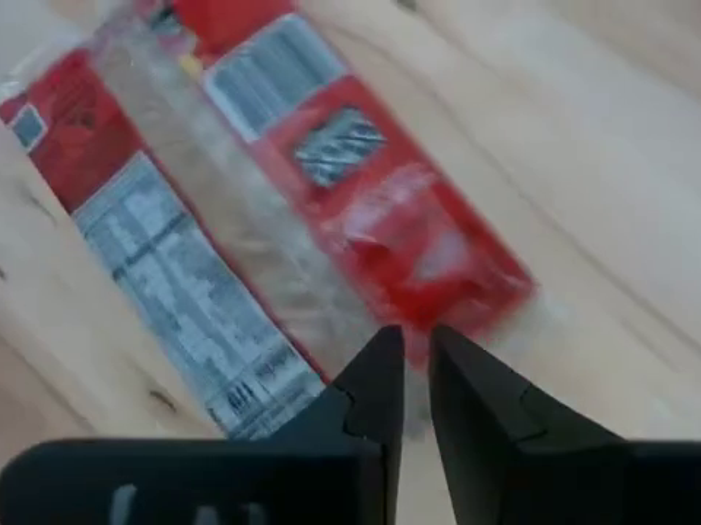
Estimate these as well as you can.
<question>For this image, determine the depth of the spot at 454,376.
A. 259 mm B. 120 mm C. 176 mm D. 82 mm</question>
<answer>D. 82 mm</answer>
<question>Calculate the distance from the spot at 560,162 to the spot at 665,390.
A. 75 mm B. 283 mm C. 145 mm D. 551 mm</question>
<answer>A. 75 mm</answer>
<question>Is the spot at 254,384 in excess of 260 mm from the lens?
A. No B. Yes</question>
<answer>A. No</answer>
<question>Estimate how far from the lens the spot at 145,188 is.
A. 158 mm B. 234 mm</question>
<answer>A. 158 mm</answer>
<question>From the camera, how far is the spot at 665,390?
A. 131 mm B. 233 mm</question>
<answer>A. 131 mm</answer>
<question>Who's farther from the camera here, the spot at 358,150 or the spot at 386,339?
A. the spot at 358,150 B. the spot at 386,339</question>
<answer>A. the spot at 358,150</answer>
